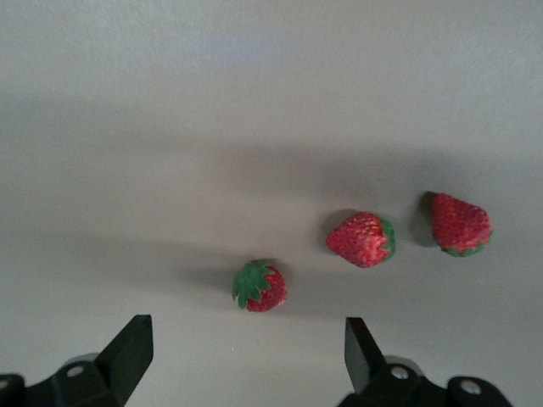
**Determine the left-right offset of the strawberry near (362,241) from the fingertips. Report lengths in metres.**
right 0.061 metres

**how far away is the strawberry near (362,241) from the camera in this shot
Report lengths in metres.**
0.184 metres

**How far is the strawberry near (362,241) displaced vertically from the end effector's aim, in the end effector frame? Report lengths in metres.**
up 0.037 metres

